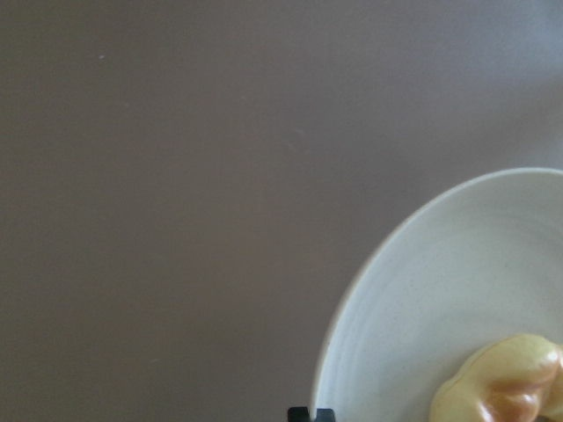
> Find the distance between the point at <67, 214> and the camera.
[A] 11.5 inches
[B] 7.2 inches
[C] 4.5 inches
B
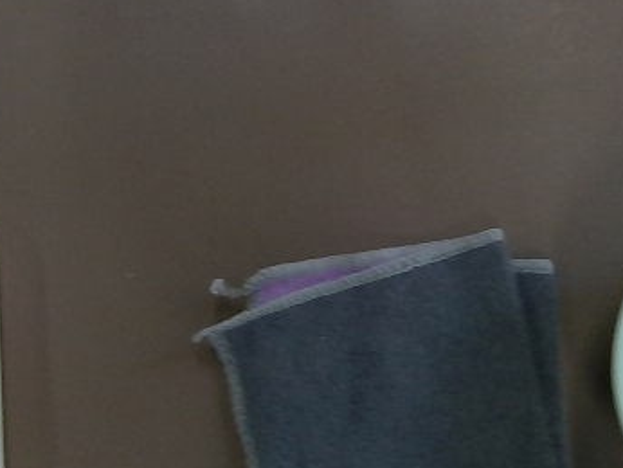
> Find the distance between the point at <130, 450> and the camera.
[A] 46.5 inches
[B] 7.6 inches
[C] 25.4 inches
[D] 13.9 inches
D
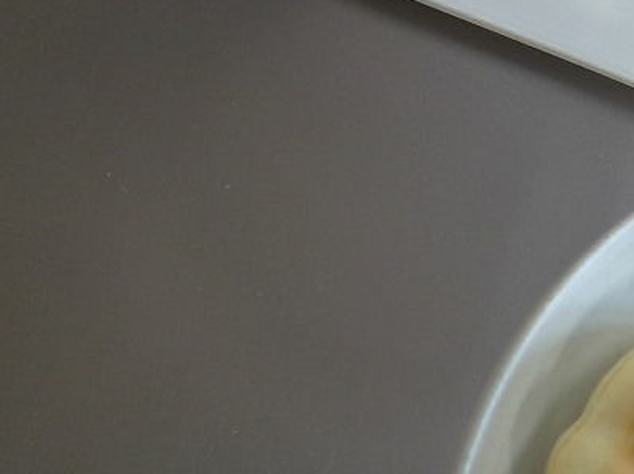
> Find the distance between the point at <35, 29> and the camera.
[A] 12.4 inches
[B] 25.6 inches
A
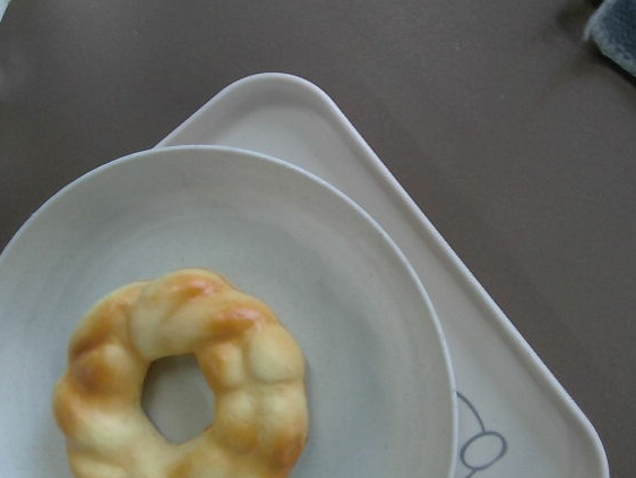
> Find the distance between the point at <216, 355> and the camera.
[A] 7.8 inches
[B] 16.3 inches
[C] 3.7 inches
A
